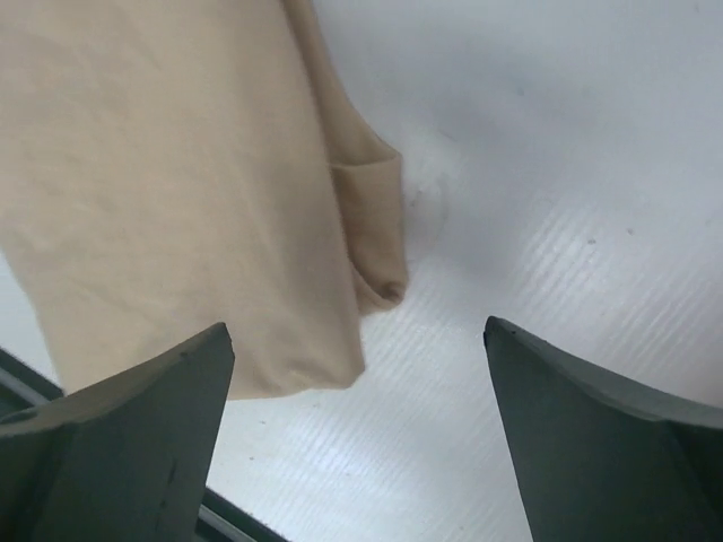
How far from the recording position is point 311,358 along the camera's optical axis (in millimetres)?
237

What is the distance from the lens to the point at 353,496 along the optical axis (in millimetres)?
268

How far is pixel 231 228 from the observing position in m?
0.23

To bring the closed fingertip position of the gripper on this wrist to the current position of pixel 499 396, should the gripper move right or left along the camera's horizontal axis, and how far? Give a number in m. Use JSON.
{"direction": "right", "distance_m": 0.045}

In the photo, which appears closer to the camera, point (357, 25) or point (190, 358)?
point (190, 358)

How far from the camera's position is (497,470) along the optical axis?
242 millimetres

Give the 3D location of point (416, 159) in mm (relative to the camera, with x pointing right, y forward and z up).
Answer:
(27, 217, 57)

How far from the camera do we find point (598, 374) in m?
0.09

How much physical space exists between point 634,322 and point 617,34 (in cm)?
13.0

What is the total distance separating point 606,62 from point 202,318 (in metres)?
0.24

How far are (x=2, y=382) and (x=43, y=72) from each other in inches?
8.71

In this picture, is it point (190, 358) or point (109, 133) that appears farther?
point (109, 133)

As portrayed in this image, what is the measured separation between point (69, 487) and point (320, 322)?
0.17 metres

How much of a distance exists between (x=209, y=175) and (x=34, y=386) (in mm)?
217

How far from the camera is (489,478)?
0.24m

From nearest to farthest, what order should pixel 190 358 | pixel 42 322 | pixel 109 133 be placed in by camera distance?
1. pixel 190 358
2. pixel 109 133
3. pixel 42 322

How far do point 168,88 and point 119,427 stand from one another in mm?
198

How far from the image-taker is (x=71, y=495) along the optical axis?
6.7cm

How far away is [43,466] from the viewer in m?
0.06

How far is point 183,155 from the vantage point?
0.23 m

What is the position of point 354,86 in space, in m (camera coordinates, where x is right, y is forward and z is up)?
(-0.004, 0.217, 0.093)

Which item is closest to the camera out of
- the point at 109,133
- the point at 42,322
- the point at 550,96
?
the point at 550,96

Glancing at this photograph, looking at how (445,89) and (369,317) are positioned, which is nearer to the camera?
(445,89)

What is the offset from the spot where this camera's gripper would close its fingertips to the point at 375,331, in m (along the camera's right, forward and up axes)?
(0.009, 0.091, -0.013)

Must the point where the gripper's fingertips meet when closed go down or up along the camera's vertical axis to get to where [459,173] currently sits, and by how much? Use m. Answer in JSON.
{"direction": "up", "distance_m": 0.067}

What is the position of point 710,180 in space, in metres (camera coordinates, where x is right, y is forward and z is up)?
(0.154, 0.191, 0.042)

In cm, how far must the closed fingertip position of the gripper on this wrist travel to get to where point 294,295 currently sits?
8.8
